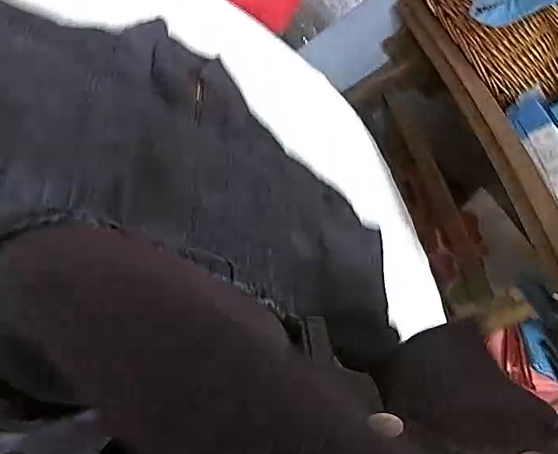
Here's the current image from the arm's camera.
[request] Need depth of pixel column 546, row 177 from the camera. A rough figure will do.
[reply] It's about 721 mm away.
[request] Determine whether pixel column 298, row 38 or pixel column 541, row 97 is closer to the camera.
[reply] Pixel column 541, row 97 is the nearer one.
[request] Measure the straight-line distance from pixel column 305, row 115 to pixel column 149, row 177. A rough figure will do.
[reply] About 453 mm.
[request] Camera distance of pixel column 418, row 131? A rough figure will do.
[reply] Approximately 1241 mm.
